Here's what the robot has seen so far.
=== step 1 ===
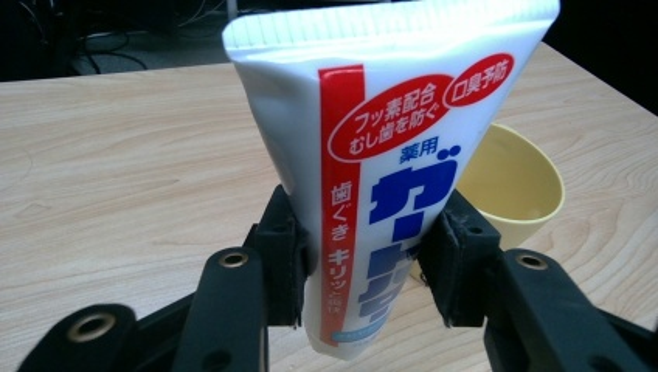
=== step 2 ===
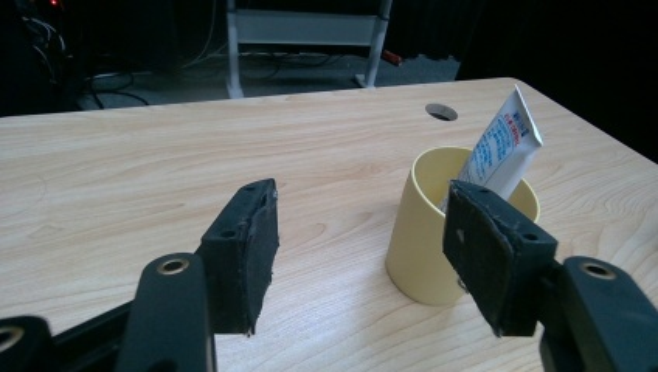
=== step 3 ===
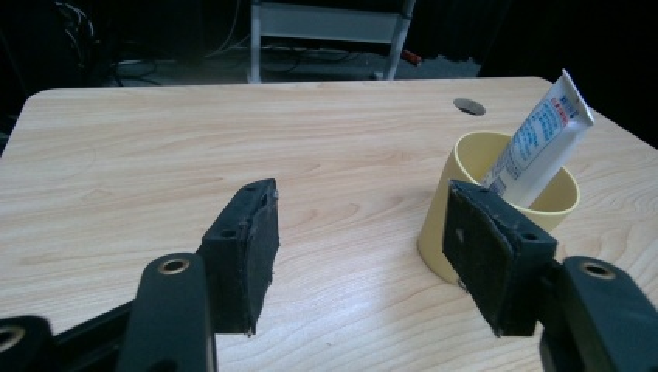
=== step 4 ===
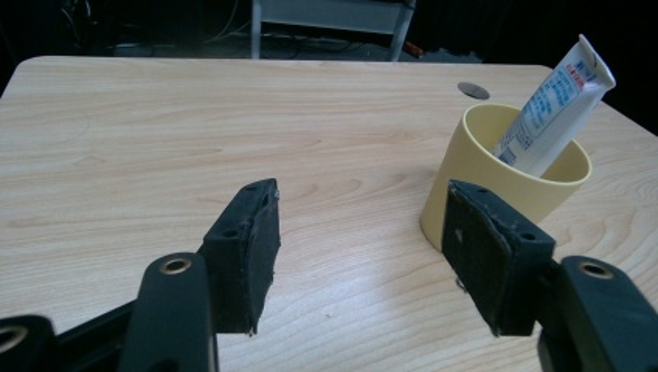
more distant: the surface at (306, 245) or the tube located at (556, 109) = The surface at (306, 245).
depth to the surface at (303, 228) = 261 millimetres.
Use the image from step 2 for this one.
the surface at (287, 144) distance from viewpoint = 390 millimetres.
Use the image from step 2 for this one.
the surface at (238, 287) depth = 73 millimetres.
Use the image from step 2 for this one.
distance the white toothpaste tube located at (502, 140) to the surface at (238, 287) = 184 millimetres.
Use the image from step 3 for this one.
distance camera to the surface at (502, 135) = 260 millimetres.
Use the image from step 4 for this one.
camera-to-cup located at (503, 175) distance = 198 millimetres.
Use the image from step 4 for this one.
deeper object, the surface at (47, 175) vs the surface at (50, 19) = The surface at (50, 19).
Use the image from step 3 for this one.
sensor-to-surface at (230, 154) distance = 342 millimetres.
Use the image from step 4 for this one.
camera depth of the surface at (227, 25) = 1677 millimetres.
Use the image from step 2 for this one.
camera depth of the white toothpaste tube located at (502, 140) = 200 millimetres.
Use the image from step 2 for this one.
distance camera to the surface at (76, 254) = 253 millimetres.
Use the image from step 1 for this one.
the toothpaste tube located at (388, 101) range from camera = 54 millimetres.
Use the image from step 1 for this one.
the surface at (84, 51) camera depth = 1371 millimetres.
